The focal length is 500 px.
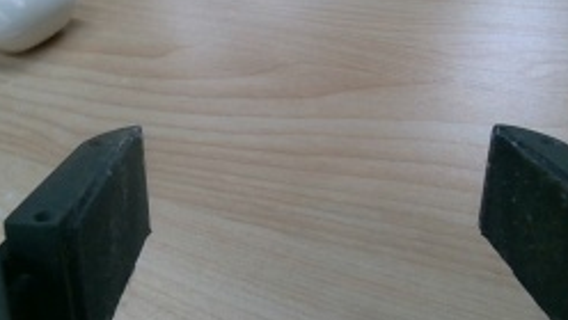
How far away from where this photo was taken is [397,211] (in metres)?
0.153

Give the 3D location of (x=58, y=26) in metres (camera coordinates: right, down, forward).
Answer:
(-0.110, -0.065, 0.236)

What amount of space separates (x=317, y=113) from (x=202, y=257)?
71 mm

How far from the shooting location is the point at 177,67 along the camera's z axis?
0.719 ft

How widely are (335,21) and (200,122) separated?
8.8 cm

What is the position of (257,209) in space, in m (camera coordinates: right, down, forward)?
(-0.008, 0.015, 0.158)

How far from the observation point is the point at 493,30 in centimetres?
21.6

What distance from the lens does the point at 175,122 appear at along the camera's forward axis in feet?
0.629

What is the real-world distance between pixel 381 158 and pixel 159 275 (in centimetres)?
8.0

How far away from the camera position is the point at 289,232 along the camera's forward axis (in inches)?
5.96

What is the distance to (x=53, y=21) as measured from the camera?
9.15 inches

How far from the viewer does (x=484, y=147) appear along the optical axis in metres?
0.169

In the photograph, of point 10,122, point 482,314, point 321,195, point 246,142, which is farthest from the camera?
point 10,122

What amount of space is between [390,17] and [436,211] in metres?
0.116

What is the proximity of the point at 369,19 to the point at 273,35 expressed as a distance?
46 mm

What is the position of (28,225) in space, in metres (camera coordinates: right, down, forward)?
(-0.033, 0.008, 0.065)

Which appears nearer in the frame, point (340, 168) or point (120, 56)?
point (340, 168)

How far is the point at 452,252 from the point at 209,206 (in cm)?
7.4

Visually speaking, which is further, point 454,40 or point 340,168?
point 454,40

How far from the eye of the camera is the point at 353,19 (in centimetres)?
23.4

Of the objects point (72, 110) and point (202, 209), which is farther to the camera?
point (72, 110)

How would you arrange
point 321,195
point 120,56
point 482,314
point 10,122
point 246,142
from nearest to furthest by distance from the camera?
point 482,314 < point 321,195 < point 246,142 < point 10,122 < point 120,56

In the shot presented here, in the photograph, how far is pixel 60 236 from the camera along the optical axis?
0.065 m
